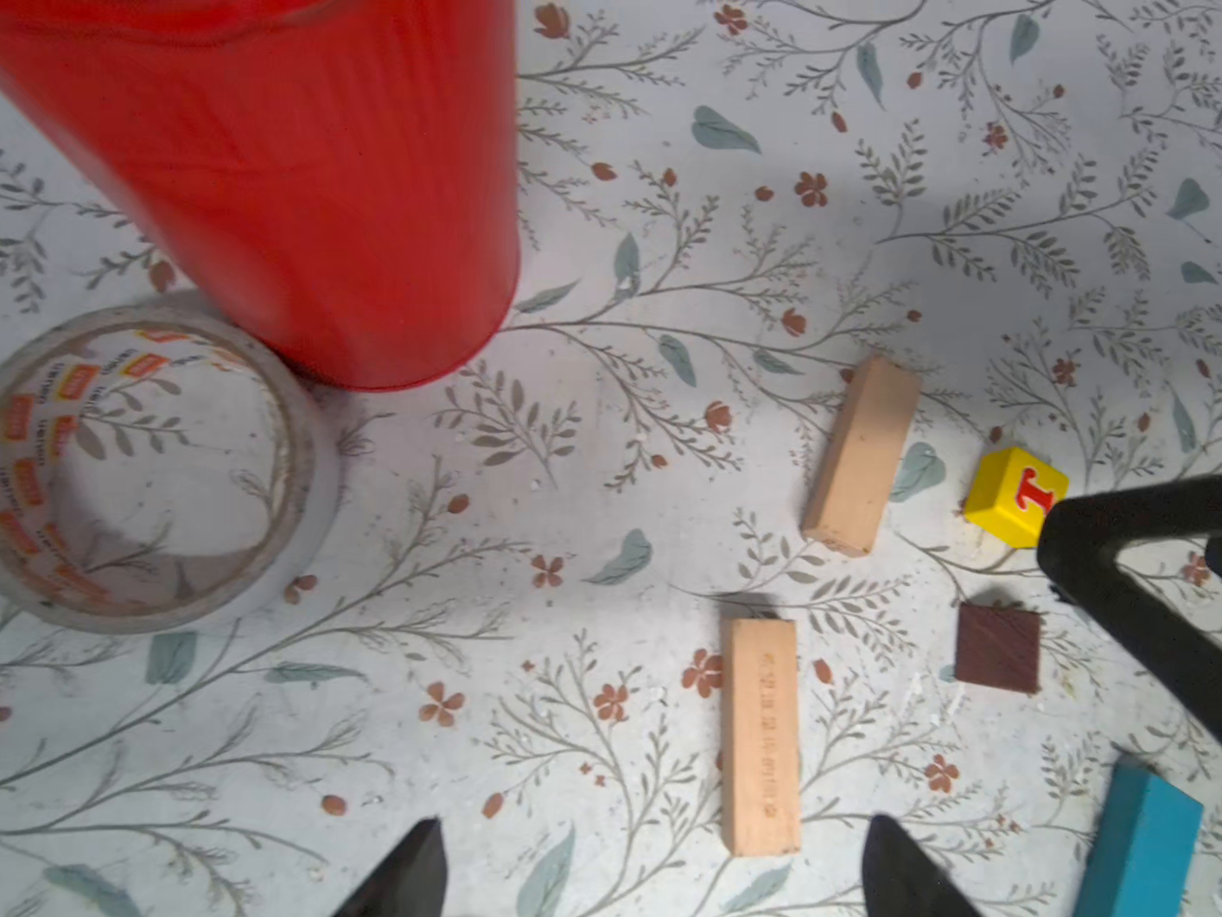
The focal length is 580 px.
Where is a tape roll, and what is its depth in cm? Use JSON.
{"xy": [143, 466], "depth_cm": 18.9}
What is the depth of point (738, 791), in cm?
20.0
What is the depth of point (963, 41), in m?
0.289
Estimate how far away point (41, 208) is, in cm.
19.3
